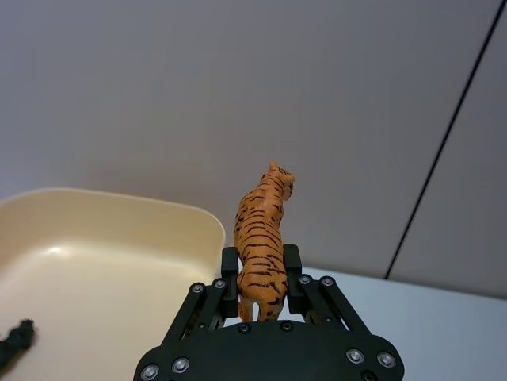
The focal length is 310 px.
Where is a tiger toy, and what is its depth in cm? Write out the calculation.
Pixel: (263, 230)
Endpoints: (233, 240), (282, 243)
Size in the image = sqrt((282 - 233)^2 + (243 - 240)^2) = 49 px
Physical size ≈ 2.6 cm
Depth = focal length * physical size / size in the image = 310 * 2.6 / 49 = 16.4 cm
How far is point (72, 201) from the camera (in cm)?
37.2
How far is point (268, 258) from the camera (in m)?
0.156
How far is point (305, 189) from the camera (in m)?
0.369
